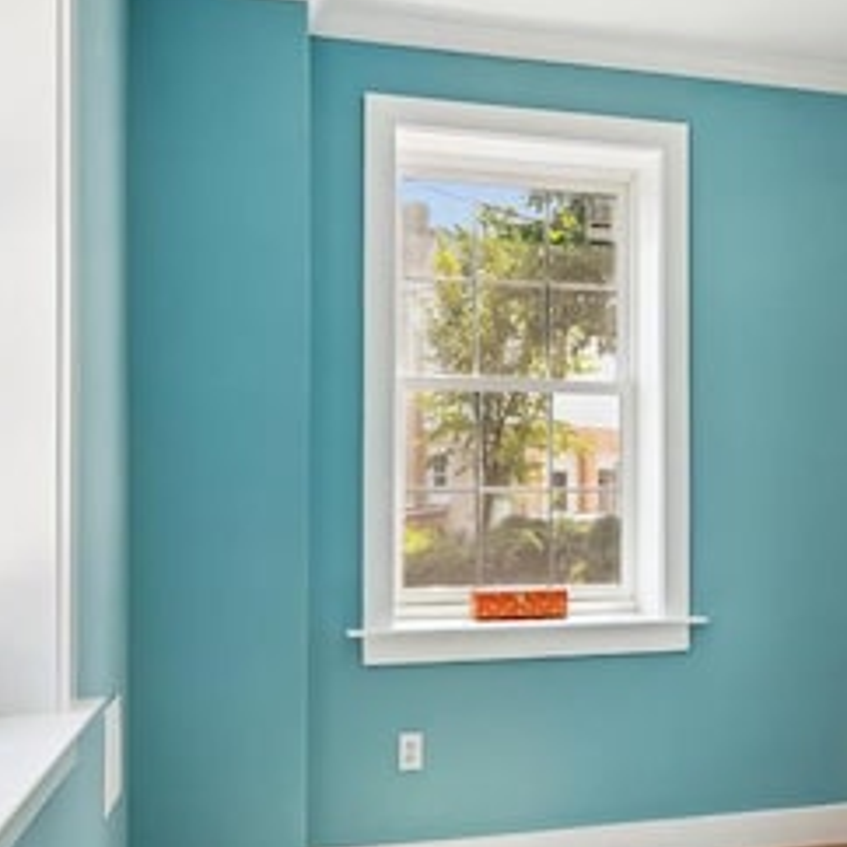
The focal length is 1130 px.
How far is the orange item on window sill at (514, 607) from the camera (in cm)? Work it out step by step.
Edges: (470, 607), (569, 603)
Actual span ≈ 30.6 cm
Apparent span = sqrt((569 - 470)^2 + (607 - 603)^2) = 99 px
Depth = focal length * actual span / apparent span = 1130 * 30.6 / 99 = 349.3 cm
